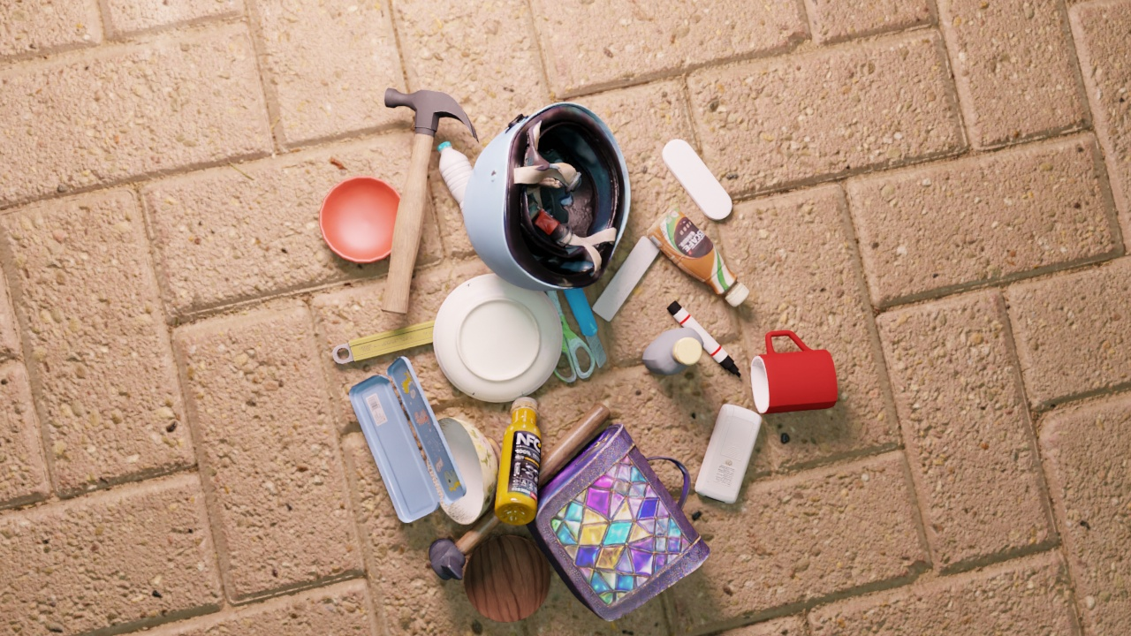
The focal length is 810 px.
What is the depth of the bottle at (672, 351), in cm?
109.4
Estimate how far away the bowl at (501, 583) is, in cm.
113.3
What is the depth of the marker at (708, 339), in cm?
116.8
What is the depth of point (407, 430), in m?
1.085
